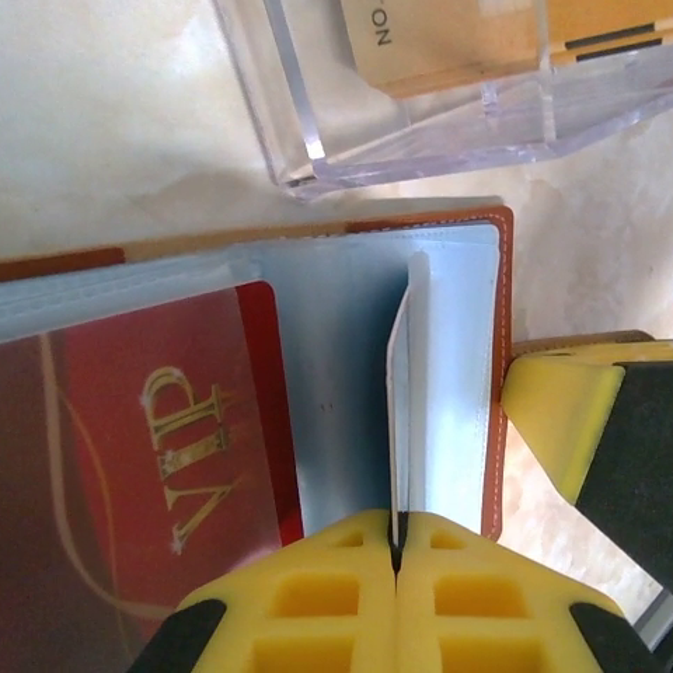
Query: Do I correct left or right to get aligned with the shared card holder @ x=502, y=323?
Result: The answer is right.
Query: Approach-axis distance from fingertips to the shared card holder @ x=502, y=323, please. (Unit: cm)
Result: Something like 7.4 centimeters.
